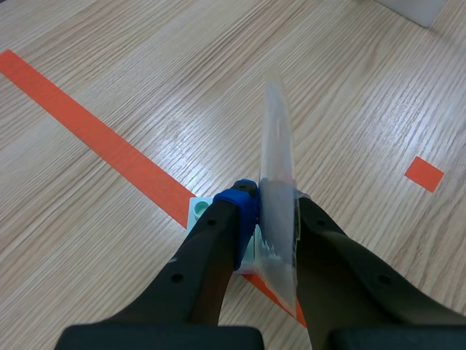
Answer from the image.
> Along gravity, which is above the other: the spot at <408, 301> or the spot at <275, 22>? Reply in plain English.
The spot at <408, 301> is higher.
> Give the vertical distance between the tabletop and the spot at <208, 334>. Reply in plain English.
It's 12.0 cm up.
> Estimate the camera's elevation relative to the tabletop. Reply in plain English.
It's 17.3 cm up.
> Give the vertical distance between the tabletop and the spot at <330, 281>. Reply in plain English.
Its height is 8.4 cm.
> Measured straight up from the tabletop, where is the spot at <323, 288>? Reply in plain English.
Its height is 7.9 cm.
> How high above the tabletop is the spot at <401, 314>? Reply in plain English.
Its height is 10.9 cm.
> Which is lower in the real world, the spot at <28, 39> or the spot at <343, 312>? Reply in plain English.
The spot at <28, 39> is lower.
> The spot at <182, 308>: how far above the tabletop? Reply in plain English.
Its height is 10.7 cm.
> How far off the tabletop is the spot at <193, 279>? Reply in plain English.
Its height is 10.0 cm.
